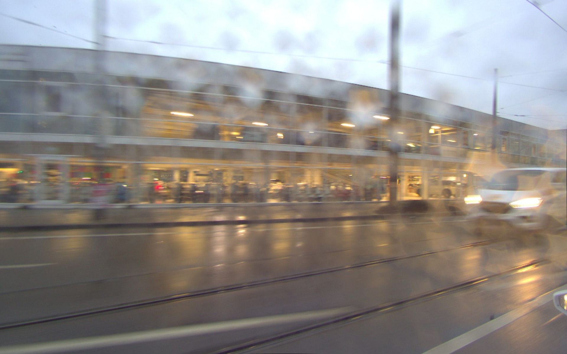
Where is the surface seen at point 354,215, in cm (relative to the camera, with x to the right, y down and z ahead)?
(289, 145, 1222)

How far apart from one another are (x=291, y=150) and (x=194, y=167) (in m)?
5.26

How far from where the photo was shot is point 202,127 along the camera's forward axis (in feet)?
48.6

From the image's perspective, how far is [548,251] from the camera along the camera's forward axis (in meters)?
8.10

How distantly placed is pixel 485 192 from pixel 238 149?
37.9ft

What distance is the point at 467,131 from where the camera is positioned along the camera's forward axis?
23409 mm

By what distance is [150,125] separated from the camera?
27.8 metres

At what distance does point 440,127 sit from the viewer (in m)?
25.9

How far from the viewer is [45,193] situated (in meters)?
13.8

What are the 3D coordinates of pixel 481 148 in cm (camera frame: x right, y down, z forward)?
(1681, -252, 2491)

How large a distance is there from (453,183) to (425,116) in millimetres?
5584

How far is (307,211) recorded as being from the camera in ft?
40.9

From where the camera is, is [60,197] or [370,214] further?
[60,197]

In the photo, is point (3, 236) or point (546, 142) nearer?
point (3, 236)

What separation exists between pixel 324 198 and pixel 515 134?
23.4m

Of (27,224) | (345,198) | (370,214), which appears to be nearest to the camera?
(27,224)

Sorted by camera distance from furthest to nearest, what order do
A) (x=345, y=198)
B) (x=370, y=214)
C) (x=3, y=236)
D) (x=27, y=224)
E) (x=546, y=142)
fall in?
(x=546, y=142), (x=345, y=198), (x=370, y=214), (x=27, y=224), (x=3, y=236)

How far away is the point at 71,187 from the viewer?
1425cm

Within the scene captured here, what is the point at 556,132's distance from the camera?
33.7 metres

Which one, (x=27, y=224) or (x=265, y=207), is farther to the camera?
(x=265, y=207)

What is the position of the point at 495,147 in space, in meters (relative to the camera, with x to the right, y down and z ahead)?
(18.71, -2.73, 25.99)

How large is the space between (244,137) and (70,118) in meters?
8.25

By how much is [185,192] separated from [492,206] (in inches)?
497
